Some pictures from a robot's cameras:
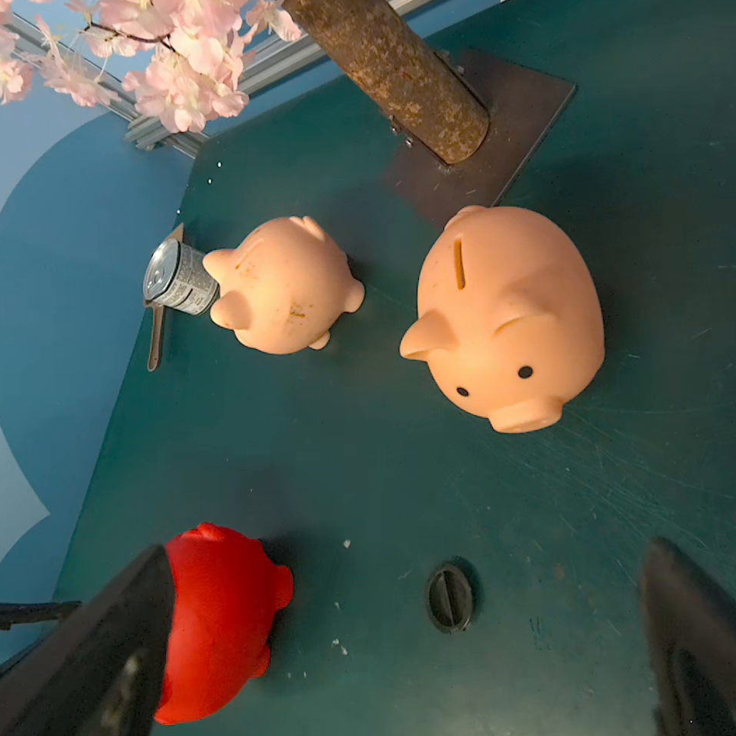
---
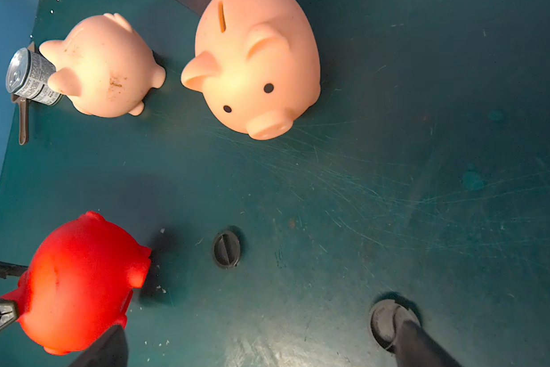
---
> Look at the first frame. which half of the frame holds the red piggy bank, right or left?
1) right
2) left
2
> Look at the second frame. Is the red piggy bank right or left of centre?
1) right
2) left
2
